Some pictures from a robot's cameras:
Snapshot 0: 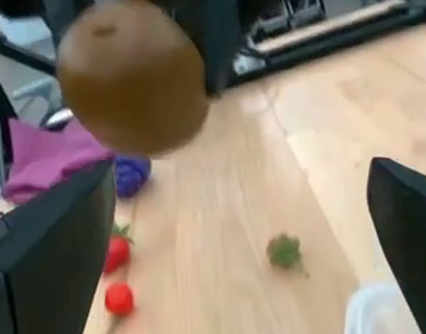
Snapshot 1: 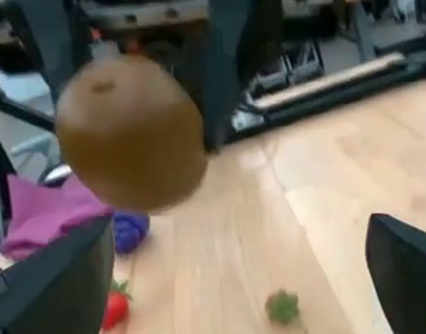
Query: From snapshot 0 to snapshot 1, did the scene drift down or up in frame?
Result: down
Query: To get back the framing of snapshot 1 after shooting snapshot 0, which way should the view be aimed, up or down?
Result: up
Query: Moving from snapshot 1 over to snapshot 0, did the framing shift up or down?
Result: down
